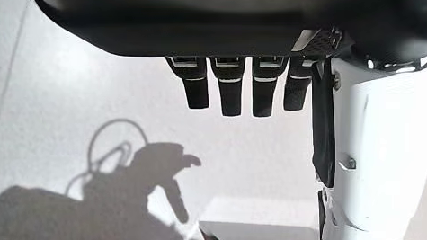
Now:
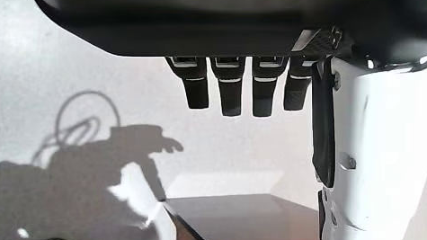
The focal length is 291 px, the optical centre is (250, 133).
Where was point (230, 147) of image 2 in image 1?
[269, 173]
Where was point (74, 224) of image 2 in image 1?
out of view
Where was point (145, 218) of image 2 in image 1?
out of view
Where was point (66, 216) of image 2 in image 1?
[102, 231]
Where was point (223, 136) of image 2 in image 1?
[263, 160]
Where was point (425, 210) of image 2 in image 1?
out of view
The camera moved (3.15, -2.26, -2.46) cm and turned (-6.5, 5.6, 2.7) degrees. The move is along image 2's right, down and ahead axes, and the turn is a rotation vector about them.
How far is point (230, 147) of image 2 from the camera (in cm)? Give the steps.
Match in image 1: (269, 173)
Lens distortion: small
Corrected for the turn = (269, 173) rotated by (6.5, -5.6, -2.7) degrees = (242, 139)
Shift in x = 242 - 230 = 12 px
Pixels from centre = 242 - 250 = -8 px
Depth = (focal length * move right - pixels from centre * move ahead) / shift = (291 * 3.15 - (-8) * (-2.46)) / 12 = (916.65 - 19.68) / 12 = 896.97 / 12 = 74.7 cm
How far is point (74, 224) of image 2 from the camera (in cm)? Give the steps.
Match in image 1: out of view, so can't triangulate
Estimated depth ≈ 57.9 cm
